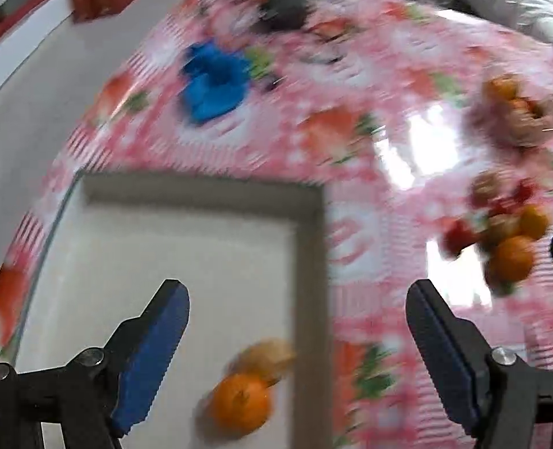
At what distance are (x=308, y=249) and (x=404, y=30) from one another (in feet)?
1.43

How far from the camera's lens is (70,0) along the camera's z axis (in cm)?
151.3

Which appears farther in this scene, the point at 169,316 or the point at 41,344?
the point at 41,344

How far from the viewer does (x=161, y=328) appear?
0.10 m

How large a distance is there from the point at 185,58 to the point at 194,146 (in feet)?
0.54

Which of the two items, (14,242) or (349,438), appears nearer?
(349,438)

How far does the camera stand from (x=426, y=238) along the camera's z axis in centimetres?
27.3

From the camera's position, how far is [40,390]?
6.5cm

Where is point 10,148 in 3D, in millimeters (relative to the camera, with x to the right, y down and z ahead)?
(-1010, -256, 1033)

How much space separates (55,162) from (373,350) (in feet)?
0.98

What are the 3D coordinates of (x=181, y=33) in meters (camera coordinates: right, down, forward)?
(-0.140, -0.269, 0.439)

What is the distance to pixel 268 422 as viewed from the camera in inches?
7.69

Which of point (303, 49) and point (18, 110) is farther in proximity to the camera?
point (18, 110)

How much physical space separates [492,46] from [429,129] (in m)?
0.33

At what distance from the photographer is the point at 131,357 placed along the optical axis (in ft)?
0.26

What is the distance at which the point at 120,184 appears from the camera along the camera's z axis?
0.880ft

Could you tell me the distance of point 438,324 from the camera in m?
0.09

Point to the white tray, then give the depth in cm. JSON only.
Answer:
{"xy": [168, 261], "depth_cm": 25.5}
